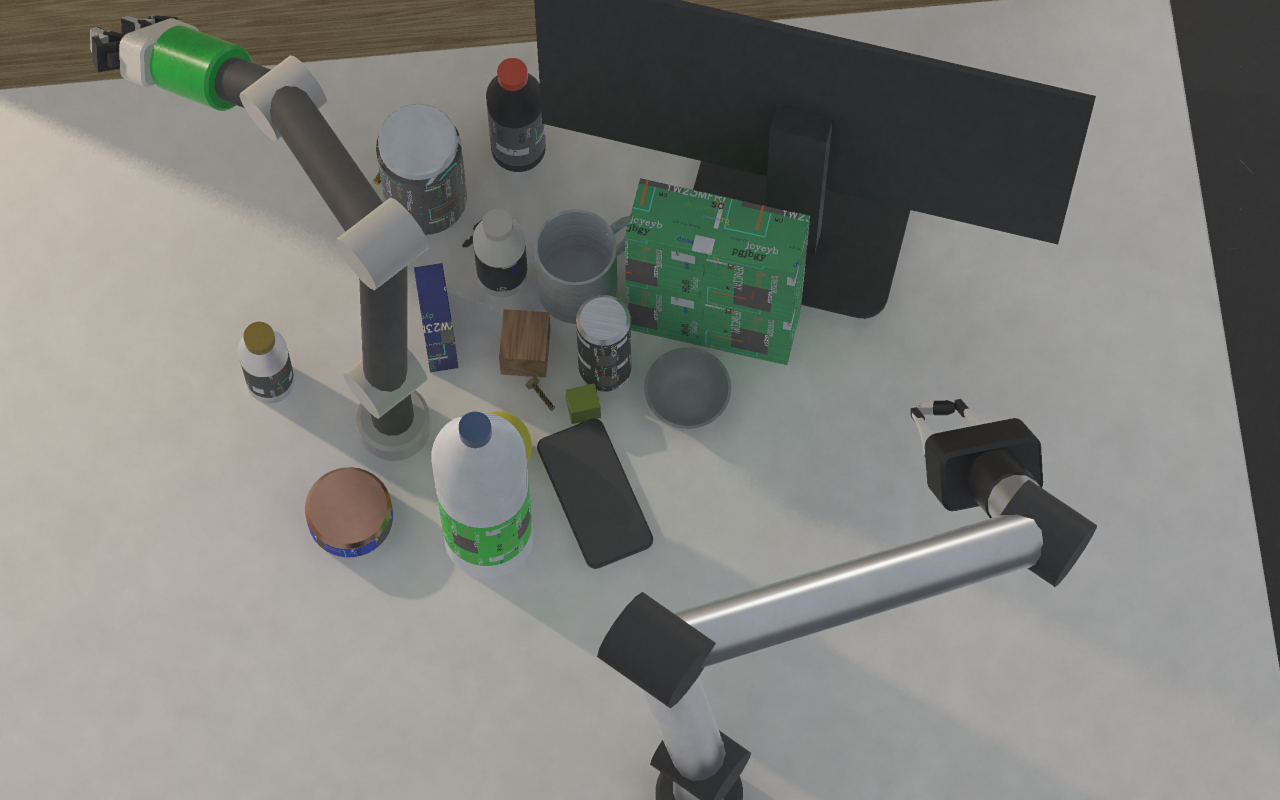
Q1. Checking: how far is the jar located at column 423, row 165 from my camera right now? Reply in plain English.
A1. Somewhere near 3.69 m.

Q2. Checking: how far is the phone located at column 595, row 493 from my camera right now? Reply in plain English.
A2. Somewhere near 3.72 m.

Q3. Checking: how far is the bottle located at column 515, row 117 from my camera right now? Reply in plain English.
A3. Somewhere near 3.73 m.

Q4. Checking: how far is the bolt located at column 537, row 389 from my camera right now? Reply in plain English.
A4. Somewhere near 3.75 m.

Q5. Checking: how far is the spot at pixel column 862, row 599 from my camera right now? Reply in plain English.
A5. Somewhere near 3.05 m.

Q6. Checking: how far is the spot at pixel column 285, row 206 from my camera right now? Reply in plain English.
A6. Somewhere near 3.84 m.

